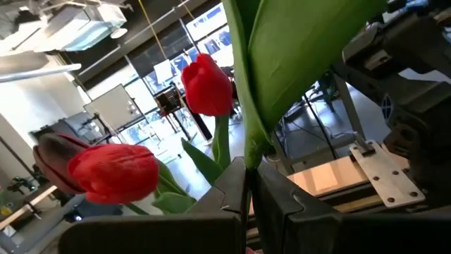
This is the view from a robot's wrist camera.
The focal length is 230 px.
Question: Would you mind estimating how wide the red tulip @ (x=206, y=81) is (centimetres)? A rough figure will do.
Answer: That'd be about 3 centimetres.

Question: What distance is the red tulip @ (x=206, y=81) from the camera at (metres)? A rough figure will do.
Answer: I'd say 0.16 metres.

